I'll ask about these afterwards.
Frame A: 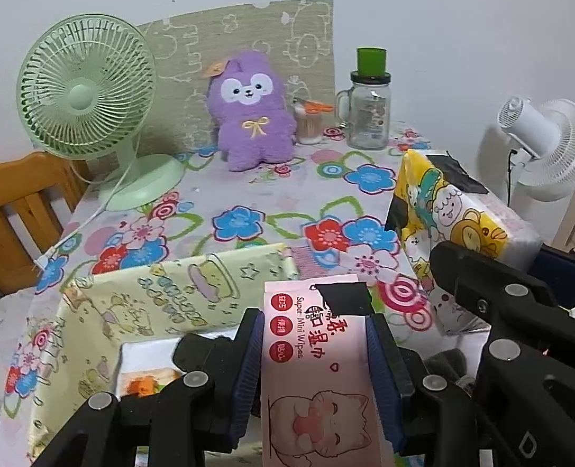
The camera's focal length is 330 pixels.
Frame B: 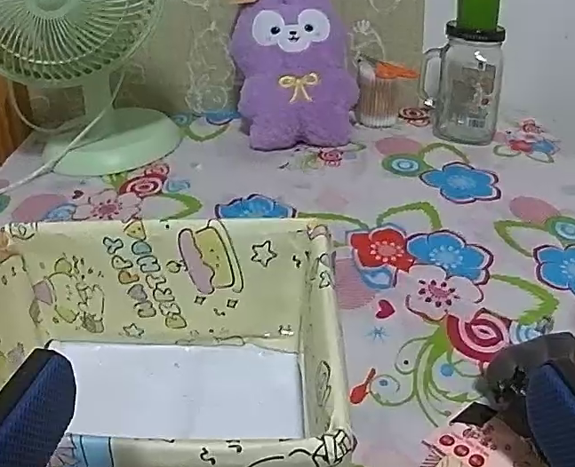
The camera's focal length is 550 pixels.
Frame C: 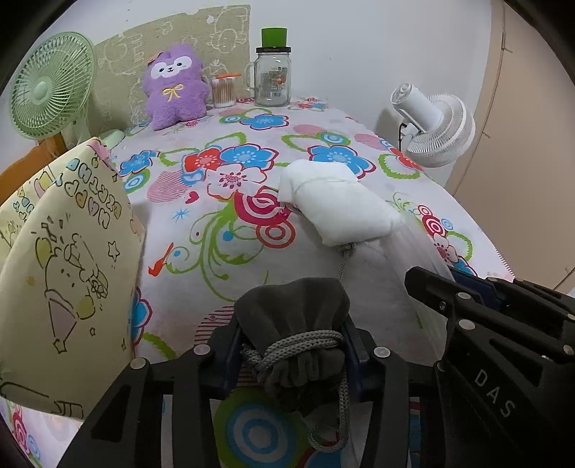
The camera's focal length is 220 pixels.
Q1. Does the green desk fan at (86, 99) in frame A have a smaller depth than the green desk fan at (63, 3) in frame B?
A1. yes

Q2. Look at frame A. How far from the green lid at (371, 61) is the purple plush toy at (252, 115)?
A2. ~8.8 inches

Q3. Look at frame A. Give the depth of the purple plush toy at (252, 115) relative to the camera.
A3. ~20.6 inches

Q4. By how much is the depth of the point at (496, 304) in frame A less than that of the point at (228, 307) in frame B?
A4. 9.7 inches

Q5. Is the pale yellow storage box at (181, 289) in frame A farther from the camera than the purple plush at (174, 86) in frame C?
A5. no

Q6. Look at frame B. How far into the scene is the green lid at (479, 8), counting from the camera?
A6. ~22.0 inches

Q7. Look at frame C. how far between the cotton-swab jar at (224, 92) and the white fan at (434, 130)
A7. ~23.6 inches

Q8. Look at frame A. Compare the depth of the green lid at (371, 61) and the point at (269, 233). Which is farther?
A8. the green lid at (371, 61)

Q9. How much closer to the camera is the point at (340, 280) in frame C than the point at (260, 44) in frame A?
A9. 16.3 inches

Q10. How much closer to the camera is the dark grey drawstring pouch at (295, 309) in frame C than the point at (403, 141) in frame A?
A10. 20.2 inches

